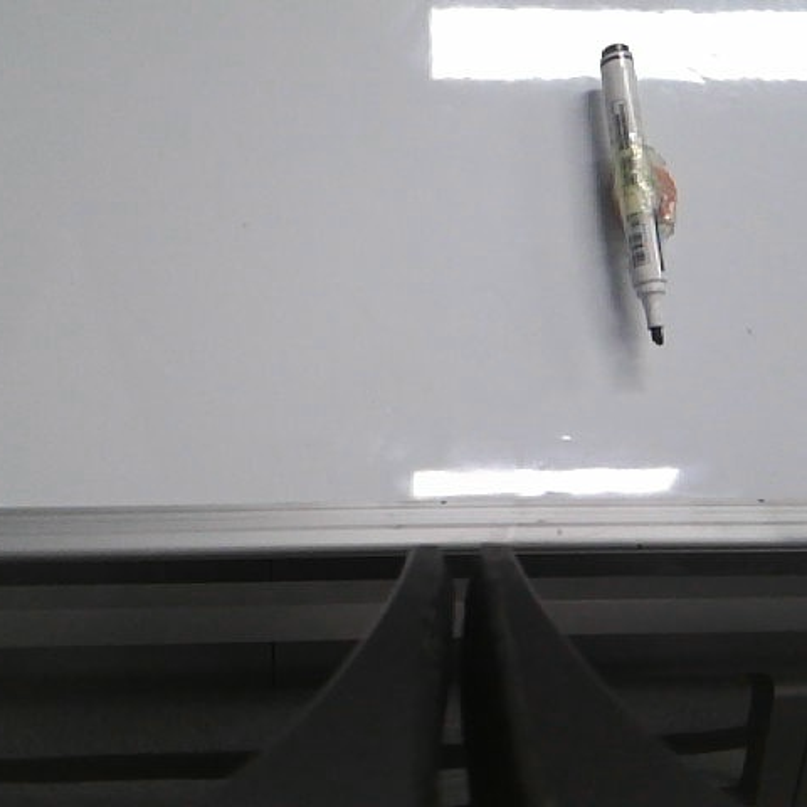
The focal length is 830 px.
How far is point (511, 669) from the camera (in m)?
0.08
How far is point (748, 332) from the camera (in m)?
0.37
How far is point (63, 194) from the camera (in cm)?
34.7
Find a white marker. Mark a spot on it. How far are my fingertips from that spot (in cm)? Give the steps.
Where the fingertips would meet: pixel (458, 605), depth: about 11.6 cm
White marker: pixel (634, 180), depth: about 35.3 cm
Ahead = object depth - fingertip depth = 35.3 - 11.6 = 23.7 cm
Right of the fingertips: about 7.4 cm
Down from the fingertips: about -11.4 cm
Distance = sqrt(ahead^2 + right^2 + down^2) = sqrt(23.7^2 + 7.4^2 + (-11.4)^2) = 27.3 cm
